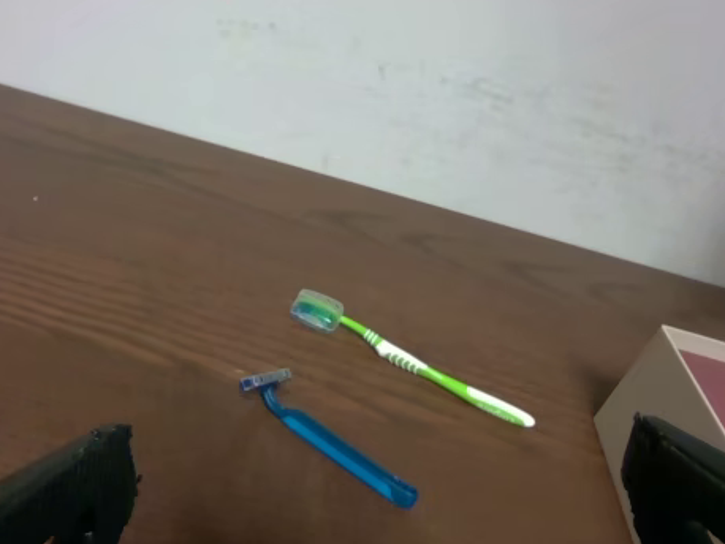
(1) What is the distance between the camera and the blue razor?
Solution: 278 mm
(2) can u tell if the green toothbrush is left or right of gripper
Solution: left
(3) Please state the horizontal and vertical adjustment that aligns the gripper's axis with the blue razor.
Solution: right 8 mm; down 154 mm
(4) distance camera the green toothbrush
Solution: 375 mm
